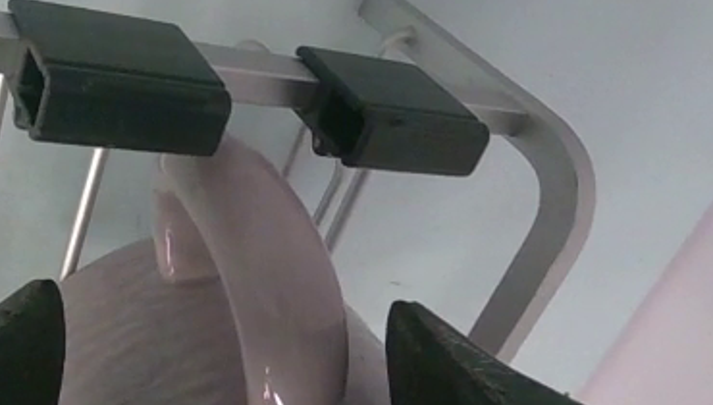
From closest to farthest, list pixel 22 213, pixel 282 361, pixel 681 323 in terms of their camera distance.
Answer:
pixel 282 361 < pixel 22 213 < pixel 681 323

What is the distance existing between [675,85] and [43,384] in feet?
0.94

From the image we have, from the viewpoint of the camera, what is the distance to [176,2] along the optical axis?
0.678ft

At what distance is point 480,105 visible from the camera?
0.18m

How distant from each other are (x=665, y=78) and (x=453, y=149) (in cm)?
20.7

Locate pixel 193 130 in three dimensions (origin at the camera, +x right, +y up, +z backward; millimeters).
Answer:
(-25, 11, -126)

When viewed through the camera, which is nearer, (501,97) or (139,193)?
(501,97)

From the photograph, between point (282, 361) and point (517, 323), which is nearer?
point (282, 361)

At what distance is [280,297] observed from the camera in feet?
0.42

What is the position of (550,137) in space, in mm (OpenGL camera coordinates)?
(41, 14, -187)

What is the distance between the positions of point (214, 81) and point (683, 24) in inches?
9.69

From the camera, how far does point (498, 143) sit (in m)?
0.31

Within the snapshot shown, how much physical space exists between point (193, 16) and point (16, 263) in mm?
86

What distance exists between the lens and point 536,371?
433mm

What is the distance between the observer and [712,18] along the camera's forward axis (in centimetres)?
33.2

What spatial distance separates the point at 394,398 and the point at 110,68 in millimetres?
70

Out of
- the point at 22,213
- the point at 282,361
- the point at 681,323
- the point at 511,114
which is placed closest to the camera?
the point at 282,361

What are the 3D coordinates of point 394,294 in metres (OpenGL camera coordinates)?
(0.013, -0.036, -0.329)

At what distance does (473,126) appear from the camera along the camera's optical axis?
161 mm

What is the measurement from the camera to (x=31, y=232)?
221 millimetres

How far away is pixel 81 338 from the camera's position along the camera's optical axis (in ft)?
0.50

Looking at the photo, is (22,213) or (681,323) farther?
(681,323)

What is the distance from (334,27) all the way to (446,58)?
4.1 cm
